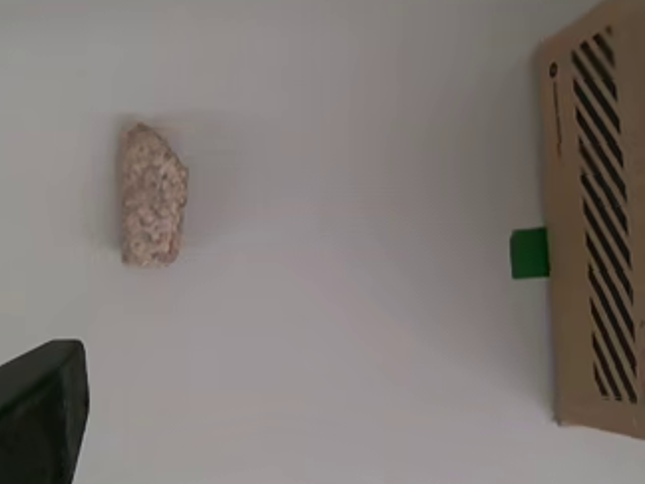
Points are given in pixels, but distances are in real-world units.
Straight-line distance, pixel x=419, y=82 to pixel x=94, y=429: 23.5 centimetres.
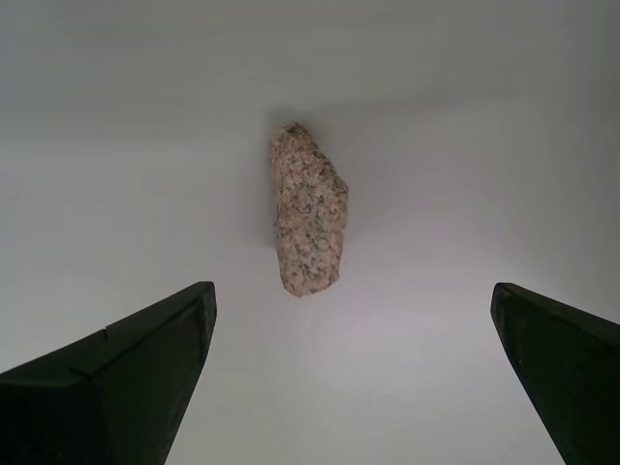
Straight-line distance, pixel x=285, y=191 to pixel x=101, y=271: 9.7 centimetres.
